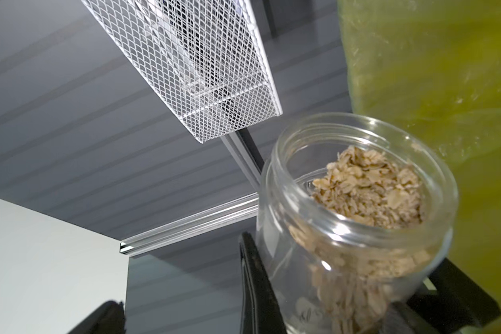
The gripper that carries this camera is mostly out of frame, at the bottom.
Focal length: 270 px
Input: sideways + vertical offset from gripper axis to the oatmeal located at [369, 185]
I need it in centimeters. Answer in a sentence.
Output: It's 4.7 cm to the right and 3.0 cm up in the gripper's frame.
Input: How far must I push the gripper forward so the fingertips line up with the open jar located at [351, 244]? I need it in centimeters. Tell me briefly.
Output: That'd be 0.7 cm.
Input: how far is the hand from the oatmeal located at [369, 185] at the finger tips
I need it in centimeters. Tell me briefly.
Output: Roughly 6.6 cm.
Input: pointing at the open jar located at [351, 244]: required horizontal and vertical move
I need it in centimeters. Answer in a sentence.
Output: Move 3.2 cm to the right and 2.5 cm up to align with the open jar located at [351, 244].
